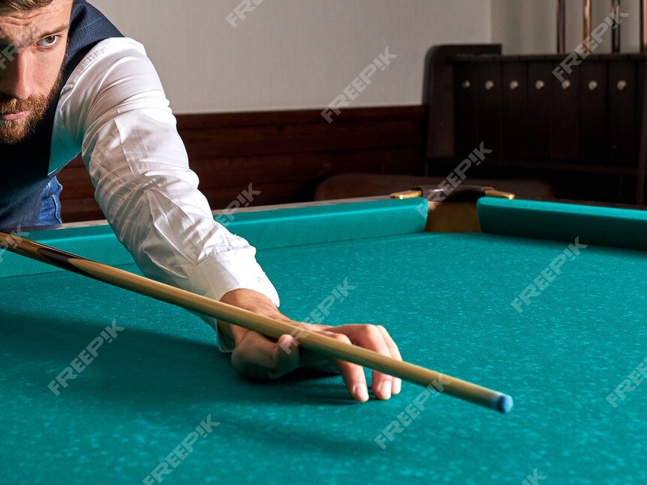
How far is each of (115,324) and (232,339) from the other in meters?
0.24

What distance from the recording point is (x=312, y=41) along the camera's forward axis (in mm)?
4815

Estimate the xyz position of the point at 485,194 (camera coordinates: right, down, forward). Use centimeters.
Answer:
(30, -9, 232)

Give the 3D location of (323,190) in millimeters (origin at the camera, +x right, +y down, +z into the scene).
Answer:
(-3, -202, 4713)

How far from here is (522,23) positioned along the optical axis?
17.2ft

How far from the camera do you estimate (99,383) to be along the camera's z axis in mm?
1264

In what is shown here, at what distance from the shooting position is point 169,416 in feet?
3.75

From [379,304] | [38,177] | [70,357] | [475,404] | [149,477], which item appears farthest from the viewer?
[38,177]

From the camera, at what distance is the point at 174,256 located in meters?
1.53

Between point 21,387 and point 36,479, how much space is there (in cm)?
31

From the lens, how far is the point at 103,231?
1978mm

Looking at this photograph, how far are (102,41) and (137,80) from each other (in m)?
0.13

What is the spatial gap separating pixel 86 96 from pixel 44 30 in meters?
0.18

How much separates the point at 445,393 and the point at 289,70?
3734mm

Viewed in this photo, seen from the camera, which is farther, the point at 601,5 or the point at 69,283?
the point at 601,5

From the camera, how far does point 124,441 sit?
3.47 feet

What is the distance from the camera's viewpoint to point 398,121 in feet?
16.7

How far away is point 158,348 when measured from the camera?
4.70ft

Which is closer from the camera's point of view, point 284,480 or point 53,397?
point 284,480

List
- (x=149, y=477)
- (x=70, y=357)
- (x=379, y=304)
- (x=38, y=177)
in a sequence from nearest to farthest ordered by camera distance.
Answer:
(x=149, y=477) → (x=70, y=357) → (x=379, y=304) → (x=38, y=177)

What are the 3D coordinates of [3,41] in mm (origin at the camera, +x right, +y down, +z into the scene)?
(-453, -284, 1686)

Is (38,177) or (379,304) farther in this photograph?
(38,177)

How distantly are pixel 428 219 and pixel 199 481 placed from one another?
1.43 m
